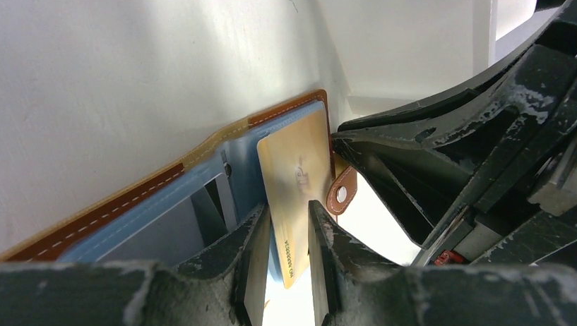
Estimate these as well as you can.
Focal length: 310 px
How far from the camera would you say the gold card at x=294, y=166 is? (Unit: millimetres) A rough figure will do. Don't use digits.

One hundred forty-nine millimetres

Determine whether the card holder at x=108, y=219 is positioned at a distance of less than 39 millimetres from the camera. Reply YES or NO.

NO

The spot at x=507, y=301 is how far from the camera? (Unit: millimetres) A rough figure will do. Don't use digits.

Thirty millimetres

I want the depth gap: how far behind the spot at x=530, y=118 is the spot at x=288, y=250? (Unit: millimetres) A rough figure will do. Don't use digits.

Eighty-six millimetres

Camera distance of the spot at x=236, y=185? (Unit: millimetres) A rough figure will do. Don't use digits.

One hundred twenty-six millimetres

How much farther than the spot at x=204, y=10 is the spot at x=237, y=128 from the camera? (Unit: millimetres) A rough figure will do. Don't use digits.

Twenty-one millimetres

